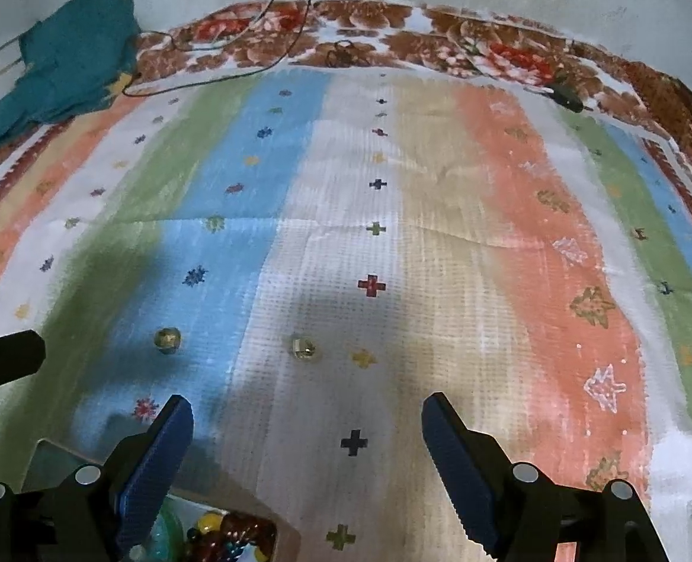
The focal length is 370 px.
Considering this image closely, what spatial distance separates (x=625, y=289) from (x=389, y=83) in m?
0.440

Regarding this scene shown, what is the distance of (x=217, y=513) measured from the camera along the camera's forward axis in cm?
16.7

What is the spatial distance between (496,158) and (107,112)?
2.121 feet

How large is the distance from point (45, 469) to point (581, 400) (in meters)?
0.336

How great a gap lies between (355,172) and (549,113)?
1.286 feet

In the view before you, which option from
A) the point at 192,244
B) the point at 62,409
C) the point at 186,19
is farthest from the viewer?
the point at 186,19

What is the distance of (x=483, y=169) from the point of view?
36.5 centimetres

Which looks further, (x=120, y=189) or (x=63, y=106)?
(x=63, y=106)

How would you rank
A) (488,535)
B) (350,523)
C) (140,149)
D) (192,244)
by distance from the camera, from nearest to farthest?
(488,535) < (350,523) < (192,244) < (140,149)

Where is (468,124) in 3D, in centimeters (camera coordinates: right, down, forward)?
(16.4, -20.8, 43.4)

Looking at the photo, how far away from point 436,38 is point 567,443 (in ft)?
2.457

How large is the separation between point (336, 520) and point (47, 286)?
33.0cm

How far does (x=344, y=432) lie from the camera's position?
0.657ft

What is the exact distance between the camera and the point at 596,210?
1.114 ft

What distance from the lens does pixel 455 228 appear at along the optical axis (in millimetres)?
301

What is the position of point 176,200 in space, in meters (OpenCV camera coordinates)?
(-0.171, -0.086, 0.340)

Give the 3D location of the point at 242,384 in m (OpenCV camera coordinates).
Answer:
(-0.066, 0.066, 0.221)

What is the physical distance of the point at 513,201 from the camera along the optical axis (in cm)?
33.2

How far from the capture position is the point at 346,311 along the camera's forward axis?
253mm

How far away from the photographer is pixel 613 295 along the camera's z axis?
0.264m

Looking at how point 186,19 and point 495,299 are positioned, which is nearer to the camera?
point 495,299

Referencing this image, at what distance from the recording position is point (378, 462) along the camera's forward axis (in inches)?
7.39

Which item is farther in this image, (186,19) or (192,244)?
(186,19)
